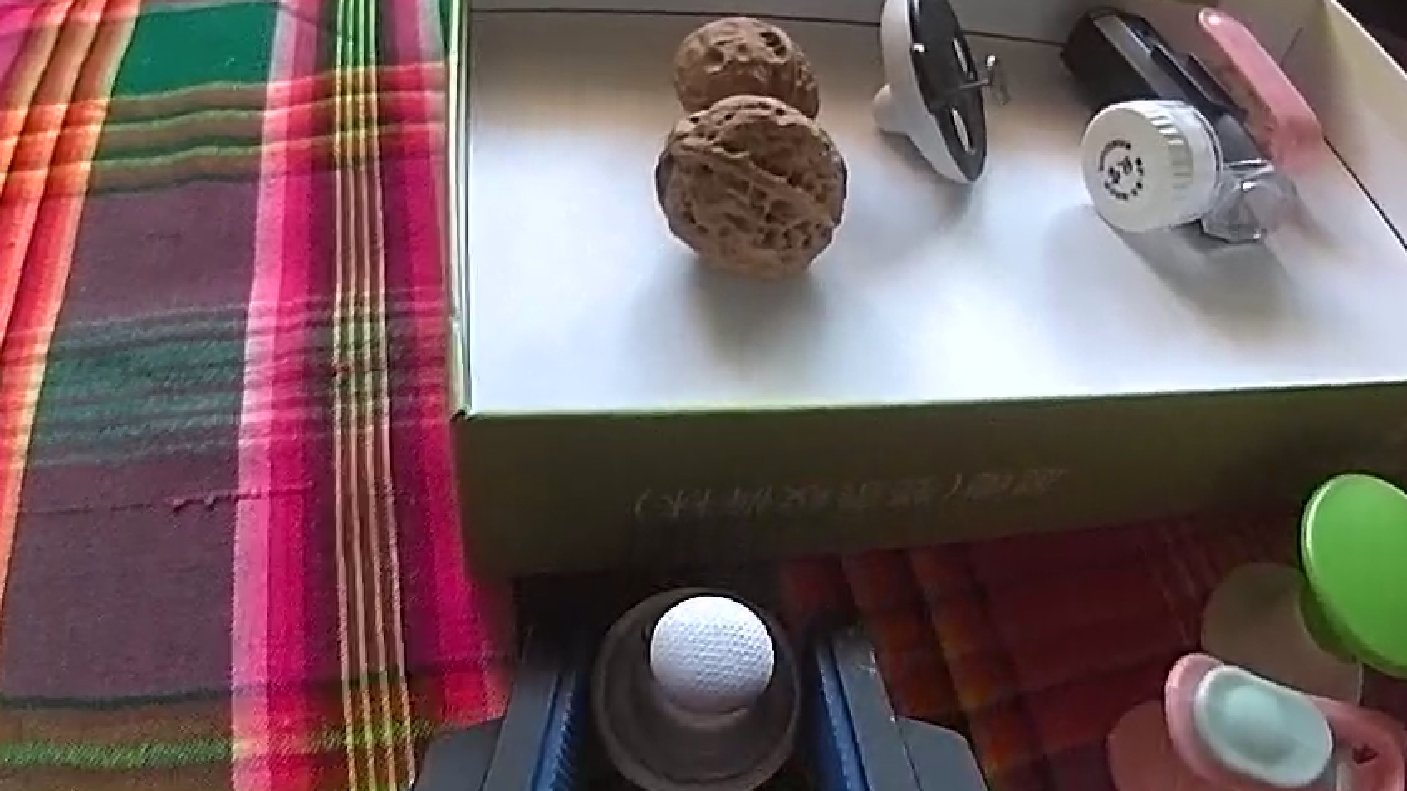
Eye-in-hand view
Between the shallow green-and-white box at [984, 359] and the white ball, which is tinier in actual size?
white ball
If the white ball were slid to the shallow green-and-white box at [984, 359], which way would it move in the image, down or up?
up
Which direction, right or left, would a robot push the white ball to get it to the shallow green-and-white box at [984, 359]?
right
Must the pink case at [1278, 120] go left or right to be in the horizontal centre of the picture?
left
